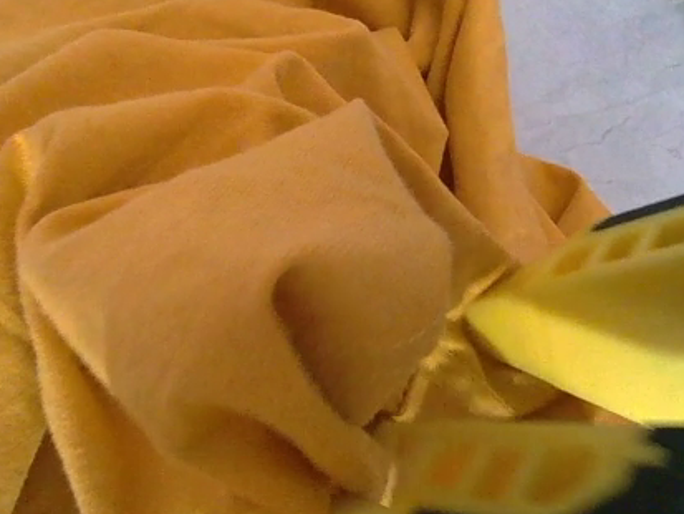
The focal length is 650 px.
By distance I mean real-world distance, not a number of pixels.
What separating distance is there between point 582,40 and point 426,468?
296mm

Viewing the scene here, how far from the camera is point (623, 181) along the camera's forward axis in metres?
0.334

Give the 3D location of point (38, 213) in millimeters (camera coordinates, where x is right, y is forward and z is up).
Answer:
(-53, 112, 8)

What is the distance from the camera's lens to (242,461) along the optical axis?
0.267 feet

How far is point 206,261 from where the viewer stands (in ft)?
0.268

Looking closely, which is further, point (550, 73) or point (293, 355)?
point (550, 73)

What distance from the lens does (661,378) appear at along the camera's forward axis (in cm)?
13.1

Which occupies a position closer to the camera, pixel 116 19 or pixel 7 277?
pixel 7 277

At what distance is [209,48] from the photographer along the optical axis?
15.2cm

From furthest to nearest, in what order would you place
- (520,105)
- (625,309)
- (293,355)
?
(520,105) → (625,309) → (293,355)

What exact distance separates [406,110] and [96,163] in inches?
4.39

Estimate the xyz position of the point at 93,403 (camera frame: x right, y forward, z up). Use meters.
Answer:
(-0.041, 0.105, -0.024)

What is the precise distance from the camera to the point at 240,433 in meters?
0.081

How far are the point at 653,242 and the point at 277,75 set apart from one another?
87mm

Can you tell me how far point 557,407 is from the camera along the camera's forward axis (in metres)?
0.163

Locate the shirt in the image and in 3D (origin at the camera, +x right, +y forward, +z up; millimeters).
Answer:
(216, 267), at (-16, 80, -1)

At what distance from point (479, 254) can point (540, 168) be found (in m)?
0.161

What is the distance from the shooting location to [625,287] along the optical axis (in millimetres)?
129
